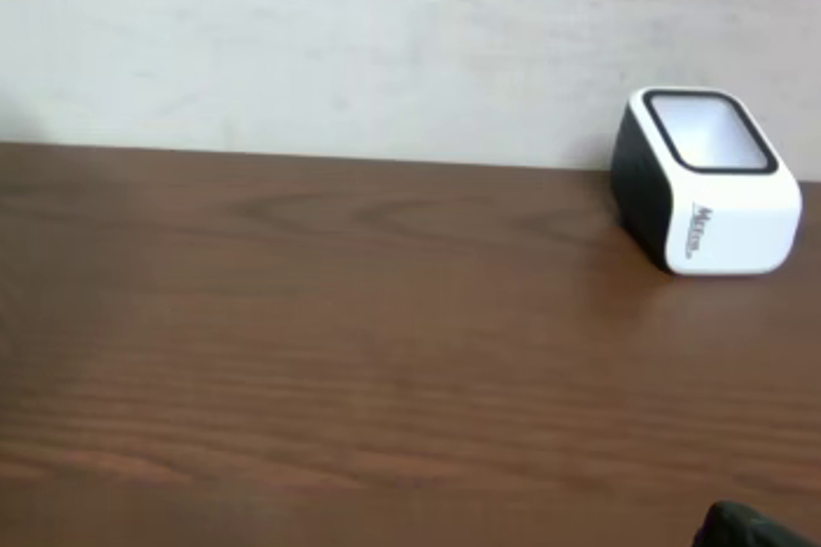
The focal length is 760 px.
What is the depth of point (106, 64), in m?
0.58
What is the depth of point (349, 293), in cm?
45.2
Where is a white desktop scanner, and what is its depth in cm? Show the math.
Location: (702, 181)
Edges: (611, 181), (794, 181)
Size in the image = 794 - 611 = 183 px
True size ≈ 11.7 cm
Depth = focal length * true size / size in the image = 760 * 11.7 / 183 = 48.6 cm
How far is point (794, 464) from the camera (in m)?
0.35
